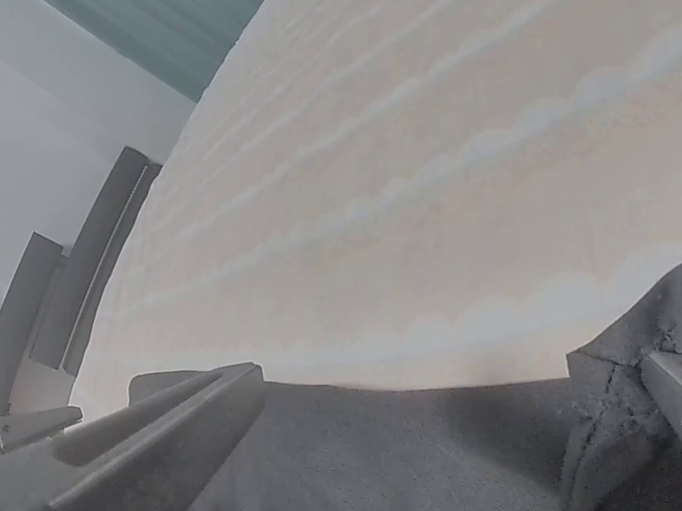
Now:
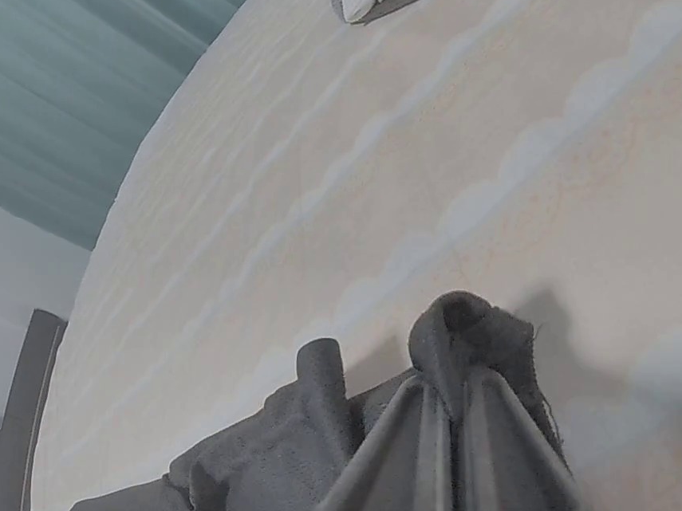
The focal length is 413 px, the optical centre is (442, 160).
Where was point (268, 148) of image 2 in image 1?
out of view
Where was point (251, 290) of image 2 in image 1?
out of view
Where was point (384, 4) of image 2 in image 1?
out of view
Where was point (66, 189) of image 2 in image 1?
[179, 35]
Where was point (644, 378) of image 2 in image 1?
out of view
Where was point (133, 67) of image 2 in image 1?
out of view
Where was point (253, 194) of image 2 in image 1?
out of view
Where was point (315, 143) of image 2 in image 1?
out of view
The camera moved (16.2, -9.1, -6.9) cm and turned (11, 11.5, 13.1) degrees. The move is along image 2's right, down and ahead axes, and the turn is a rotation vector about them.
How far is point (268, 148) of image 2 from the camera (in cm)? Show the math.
In image 1: out of view, so can't triangulate
Depth ≈ 29.5 cm
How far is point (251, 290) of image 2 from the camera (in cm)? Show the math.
In image 1: out of view, so can't triangulate
Depth ≈ 21.1 cm
